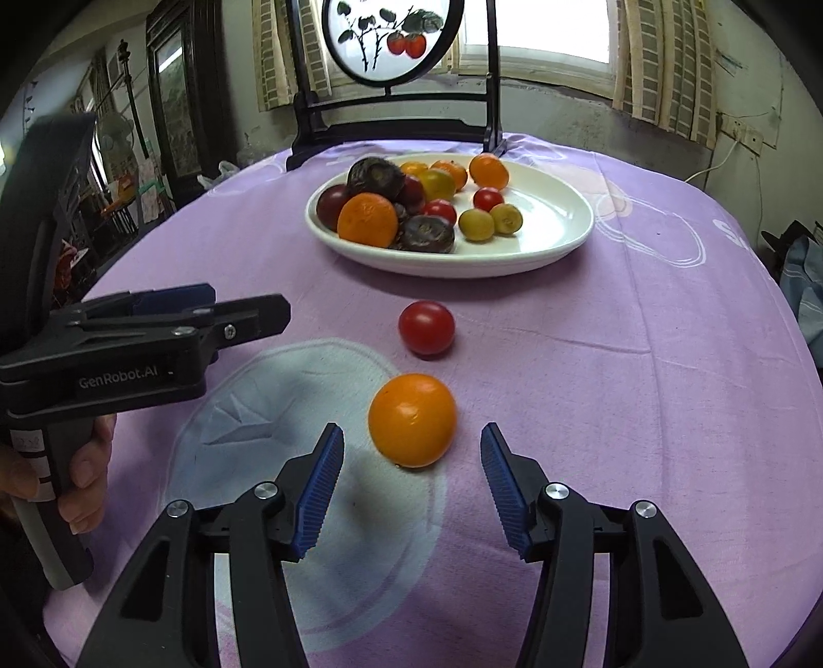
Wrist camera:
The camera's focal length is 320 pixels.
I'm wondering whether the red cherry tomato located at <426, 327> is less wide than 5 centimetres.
yes
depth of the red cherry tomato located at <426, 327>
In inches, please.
6 inches
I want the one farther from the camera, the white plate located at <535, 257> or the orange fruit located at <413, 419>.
the white plate
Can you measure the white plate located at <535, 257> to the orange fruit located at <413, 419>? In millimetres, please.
122 millimetres
